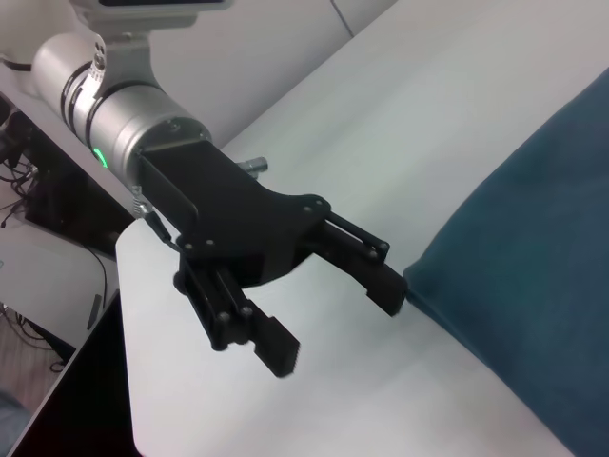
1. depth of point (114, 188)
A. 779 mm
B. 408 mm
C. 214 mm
A. 779 mm
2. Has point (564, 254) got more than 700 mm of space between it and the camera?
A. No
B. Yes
A. No
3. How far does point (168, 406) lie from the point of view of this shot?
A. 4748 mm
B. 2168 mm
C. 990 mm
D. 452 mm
D. 452 mm
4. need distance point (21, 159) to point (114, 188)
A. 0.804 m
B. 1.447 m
A. 0.804 m
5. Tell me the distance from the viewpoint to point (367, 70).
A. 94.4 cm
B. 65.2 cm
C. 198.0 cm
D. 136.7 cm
B. 65.2 cm
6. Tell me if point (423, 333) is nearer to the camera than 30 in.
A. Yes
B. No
A. Yes
